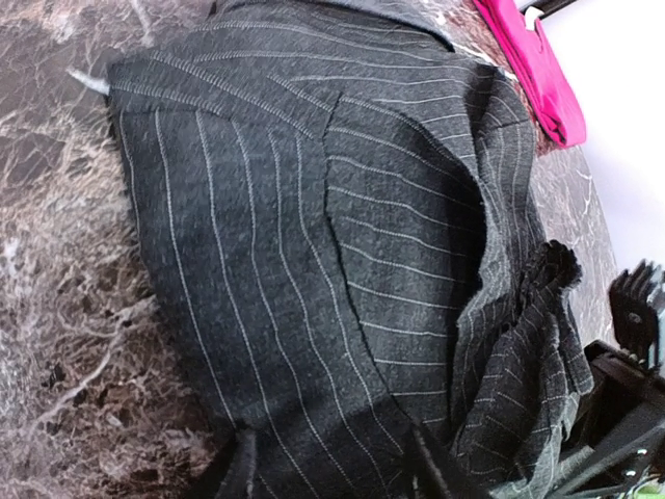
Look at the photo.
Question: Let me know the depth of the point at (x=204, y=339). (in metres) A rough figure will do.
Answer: The estimated depth of the point at (x=204, y=339) from the camera is 0.09 metres.

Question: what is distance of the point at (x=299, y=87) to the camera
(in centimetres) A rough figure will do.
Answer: The camera is separated from the point at (x=299, y=87) by 12 centimetres.

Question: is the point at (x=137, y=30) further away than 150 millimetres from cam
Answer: no

